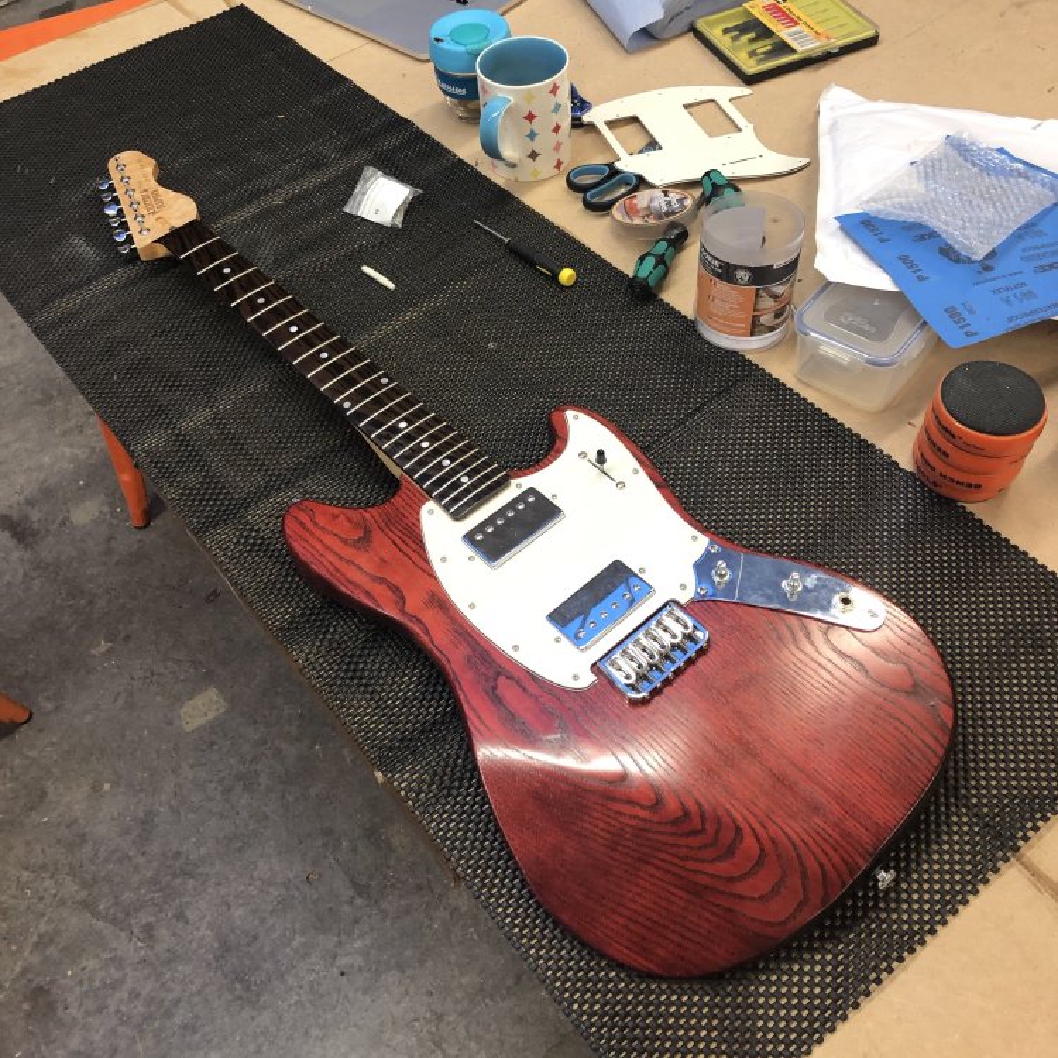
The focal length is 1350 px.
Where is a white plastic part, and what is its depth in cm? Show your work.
Pixel: (689, 136)
Endpoints: (584, 116), (807, 164)
Span in pixels = sqrt((807 - 584)^2 + (164 - 116)^2) = 228 px
Real span: about 21.4 cm
Distance from the camera = focal length * real span / span in pixels = 1350 * 21.4 / 228 = 126.7 cm
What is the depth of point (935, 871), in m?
0.885
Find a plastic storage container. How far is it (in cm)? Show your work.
Pixel: (859, 343)
Endpoints: (797, 330), (921, 356)
Span in pixels = sqrt((921 - 797)^2 + (356 - 330)^2) = 127 px
Real span: about 10.3 cm
Distance from the camera = focal length * real span / span in pixels = 1350 * 10.3 / 127 = 109.5 cm
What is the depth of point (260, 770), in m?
1.409
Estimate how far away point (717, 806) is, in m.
0.863
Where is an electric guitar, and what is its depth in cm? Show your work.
Pixel: (608, 652)
Endpoints: (100, 186), (855, 878)
Span in pixels = sqrt((855 - 100)^2 + (878 - 186)^2) = 1024 px
Real span: about 69.5 cm
Distance from the camera = focal length * real span / span in pixels = 1350 * 69.5 / 1024 = 91.6 cm
